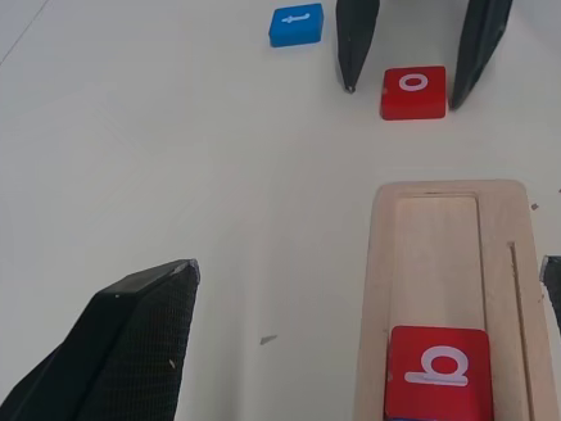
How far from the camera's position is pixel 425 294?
165 mm

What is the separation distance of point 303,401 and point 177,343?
0.076 metres

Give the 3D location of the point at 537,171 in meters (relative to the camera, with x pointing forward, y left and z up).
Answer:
(0.191, -0.101, 0.016)

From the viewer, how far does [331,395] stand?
154 millimetres

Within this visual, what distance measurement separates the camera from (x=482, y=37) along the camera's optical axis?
0.676 feet

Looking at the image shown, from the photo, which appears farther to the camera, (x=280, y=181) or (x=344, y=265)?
(x=280, y=181)

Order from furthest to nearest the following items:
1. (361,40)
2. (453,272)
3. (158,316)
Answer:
(361,40), (453,272), (158,316)

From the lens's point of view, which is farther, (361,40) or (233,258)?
(361,40)

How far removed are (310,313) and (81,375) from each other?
0.386 feet

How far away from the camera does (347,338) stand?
0.543ft

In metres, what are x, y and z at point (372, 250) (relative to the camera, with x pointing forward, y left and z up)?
(0.183, -0.034, -0.015)

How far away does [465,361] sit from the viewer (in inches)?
5.42

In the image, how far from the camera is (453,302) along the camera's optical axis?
0.524 feet

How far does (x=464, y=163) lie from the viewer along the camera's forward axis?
20.4cm

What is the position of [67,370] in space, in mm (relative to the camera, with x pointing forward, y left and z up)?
(66, 27, -20)

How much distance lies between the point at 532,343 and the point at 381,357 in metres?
0.045

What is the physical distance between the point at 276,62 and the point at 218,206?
10.8 centimetres

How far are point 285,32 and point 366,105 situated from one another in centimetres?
8.0

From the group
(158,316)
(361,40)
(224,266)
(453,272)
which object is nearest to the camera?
(158,316)

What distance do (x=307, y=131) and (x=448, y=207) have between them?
0.275 feet

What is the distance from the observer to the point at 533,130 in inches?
8.13

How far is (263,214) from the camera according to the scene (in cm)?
21.3
